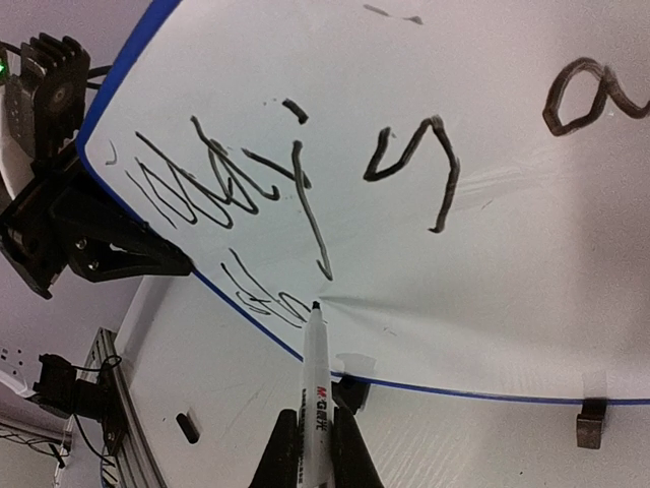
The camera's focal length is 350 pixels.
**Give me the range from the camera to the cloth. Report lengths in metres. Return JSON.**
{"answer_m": null}

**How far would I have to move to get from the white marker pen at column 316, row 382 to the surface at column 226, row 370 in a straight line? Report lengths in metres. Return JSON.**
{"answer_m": 0.272}

